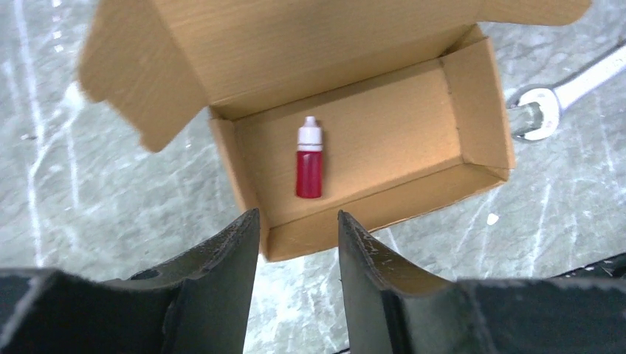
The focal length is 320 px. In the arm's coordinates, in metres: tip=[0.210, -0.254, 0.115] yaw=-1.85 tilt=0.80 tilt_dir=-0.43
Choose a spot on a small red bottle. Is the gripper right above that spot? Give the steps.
Small red bottle: at (309, 132)
Going straight down, the gripper lands at: (285, 188)
Offset right in the picture ≈ 0.016 m
Offset up in the picture ≈ 0.043 m
Picture right, in the arm's axes = (cos(yaw), sin(yaw)) = (cos(-1.85), sin(-1.85)) = (-0.276, -0.961)
Picture up, in the arm's axes = (-sin(yaw), cos(yaw)) = (0.961, -0.276)
Move = offset right × picture right + offset up × picture up = 0.016 × (-0.276, -0.961) + 0.043 × (0.961, -0.276) = (0.037, -0.027) m
Goal = tip + move = (0.210, -0.254) + (0.037, -0.027) = (0.247, -0.281) m
Distance to move = √(0.037² + (-0.027)²) = 0.046 m
Lined up (within 0.02 m)? 0.046 ≥ 0.02, so no
